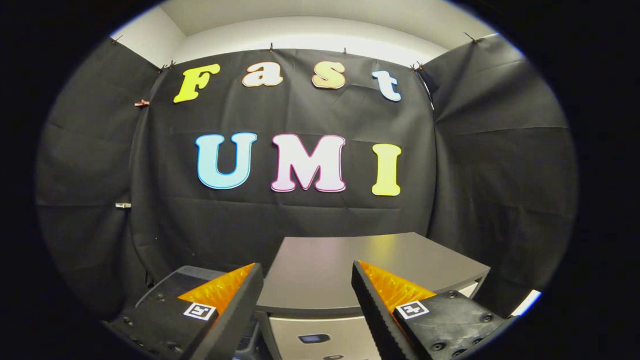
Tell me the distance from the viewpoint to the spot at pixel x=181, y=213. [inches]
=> 30.1 inches
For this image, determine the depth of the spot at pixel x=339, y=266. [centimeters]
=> 29.8 centimeters
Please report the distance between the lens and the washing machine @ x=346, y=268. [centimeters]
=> 29.0 centimeters
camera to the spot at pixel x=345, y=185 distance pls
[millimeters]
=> 917 millimeters
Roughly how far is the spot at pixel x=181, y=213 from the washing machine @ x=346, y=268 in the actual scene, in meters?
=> 0.896 meters
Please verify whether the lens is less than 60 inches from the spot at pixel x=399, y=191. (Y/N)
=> Y
